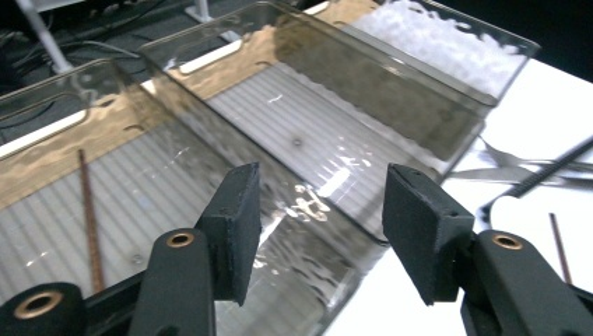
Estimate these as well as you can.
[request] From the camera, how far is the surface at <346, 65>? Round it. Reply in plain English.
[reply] The camera is separated from the surface at <346, 65> by 31 cm.
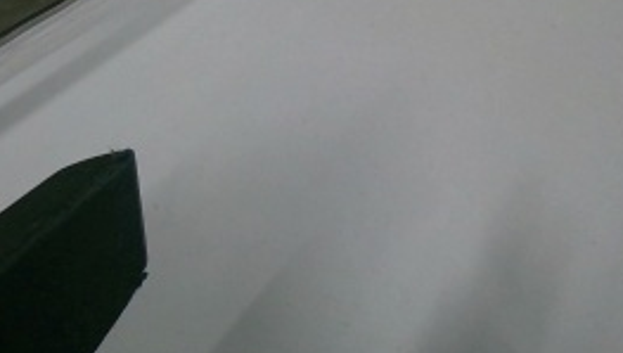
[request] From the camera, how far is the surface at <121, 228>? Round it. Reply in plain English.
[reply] The camera is separated from the surface at <121, 228> by 8 cm.
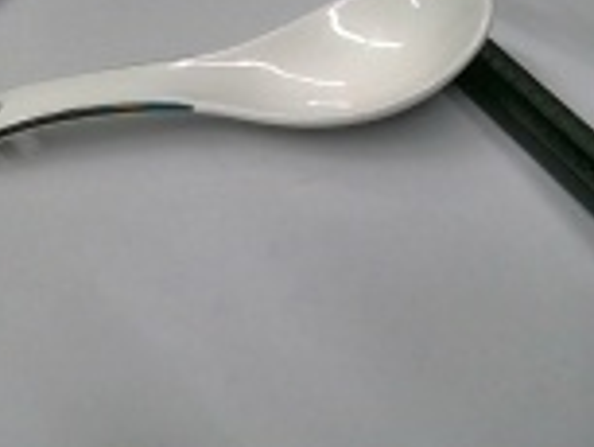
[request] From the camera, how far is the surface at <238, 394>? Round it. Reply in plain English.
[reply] The camera is separated from the surface at <238, 394> by 15 cm.
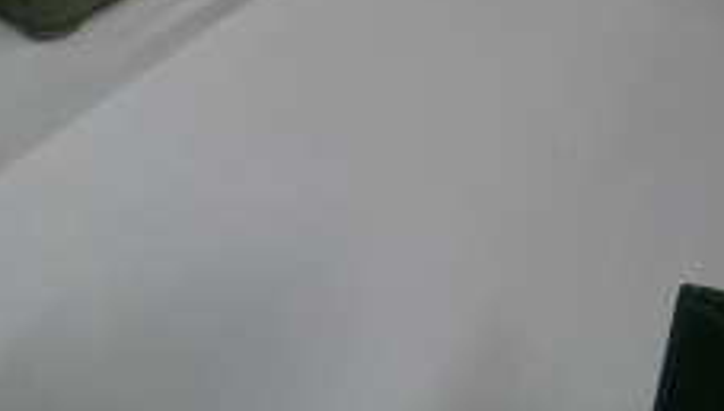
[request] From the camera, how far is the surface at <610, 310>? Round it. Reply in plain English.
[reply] The camera is separated from the surface at <610, 310> by 17 cm.
